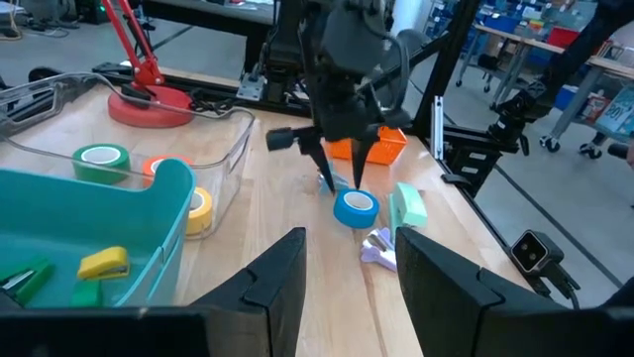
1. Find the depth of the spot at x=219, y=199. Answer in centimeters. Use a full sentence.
Relative to the camera, the spot at x=219, y=199 sits at a depth of 43.4 centimeters.
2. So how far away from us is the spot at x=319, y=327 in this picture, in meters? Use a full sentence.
In camera coordinates, the spot at x=319, y=327 has a depth of 0.305 meters.
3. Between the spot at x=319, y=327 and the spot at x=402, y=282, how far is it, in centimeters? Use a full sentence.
The spot at x=319, y=327 lies at a distance from the spot at x=402, y=282 of about 23.5 centimeters.
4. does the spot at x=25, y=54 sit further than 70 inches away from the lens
yes
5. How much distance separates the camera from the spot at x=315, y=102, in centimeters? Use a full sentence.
The camera sees the spot at x=315, y=102 at a depth of 36.7 centimeters.
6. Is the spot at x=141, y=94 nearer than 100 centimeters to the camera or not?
yes
